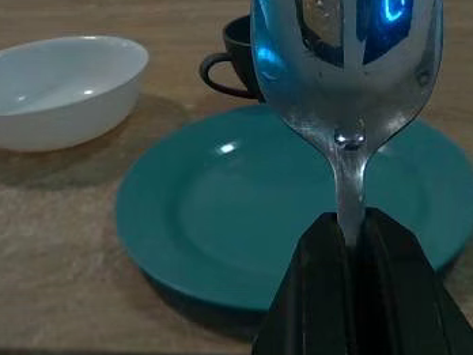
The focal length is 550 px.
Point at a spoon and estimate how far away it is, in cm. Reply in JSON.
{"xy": [347, 0], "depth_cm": 11.8}
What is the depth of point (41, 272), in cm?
28.2
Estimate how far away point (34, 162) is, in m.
0.39
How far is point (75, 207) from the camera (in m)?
0.33
